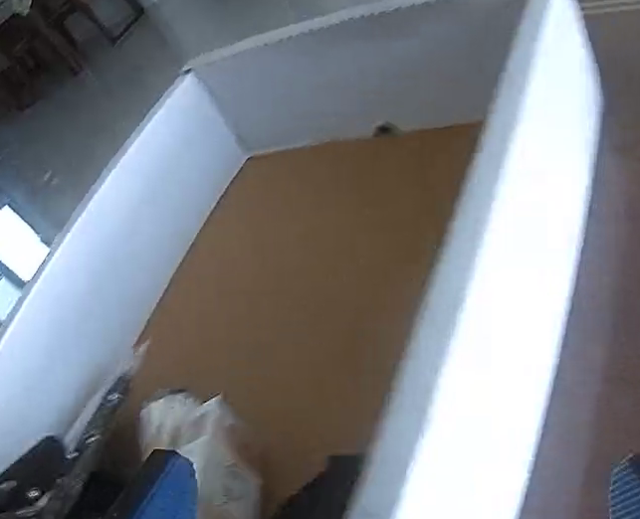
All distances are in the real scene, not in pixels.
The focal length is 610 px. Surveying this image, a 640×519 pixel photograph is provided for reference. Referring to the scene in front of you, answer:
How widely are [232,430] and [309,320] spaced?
0.088 m

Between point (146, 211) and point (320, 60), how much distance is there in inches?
6.70

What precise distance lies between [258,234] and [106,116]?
9.020 feet

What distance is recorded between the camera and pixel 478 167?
0.219 meters

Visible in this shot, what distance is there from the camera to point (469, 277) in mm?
187

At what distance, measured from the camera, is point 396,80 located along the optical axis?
0.409 m

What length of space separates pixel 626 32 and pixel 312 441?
36.3cm

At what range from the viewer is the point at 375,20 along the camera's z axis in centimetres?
37.3

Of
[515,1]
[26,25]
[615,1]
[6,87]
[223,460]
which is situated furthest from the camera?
[6,87]

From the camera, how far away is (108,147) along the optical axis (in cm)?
255.4

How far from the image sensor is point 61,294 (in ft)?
1.291

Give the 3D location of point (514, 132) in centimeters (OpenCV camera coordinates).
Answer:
(7.2, -4.9, 22.0)

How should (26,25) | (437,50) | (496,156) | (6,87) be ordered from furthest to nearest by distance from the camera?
(6,87) > (26,25) > (437,50) > (496,156)

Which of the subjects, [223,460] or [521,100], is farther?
[223,460]

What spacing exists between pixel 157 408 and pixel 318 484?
107 millimetres

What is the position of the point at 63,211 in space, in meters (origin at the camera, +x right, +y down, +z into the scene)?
(-1.067, -0.208, 2.383)

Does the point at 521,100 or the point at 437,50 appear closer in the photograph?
the point at 521,100

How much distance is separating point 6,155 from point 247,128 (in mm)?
3822

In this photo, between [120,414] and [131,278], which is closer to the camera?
[120,414]

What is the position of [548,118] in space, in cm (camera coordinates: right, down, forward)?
(9.9, -6.3, 25.2)

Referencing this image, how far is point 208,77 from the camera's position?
0.487 meters

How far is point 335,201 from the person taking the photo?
0.427 metres

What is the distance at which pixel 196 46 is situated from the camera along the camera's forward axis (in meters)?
2.806
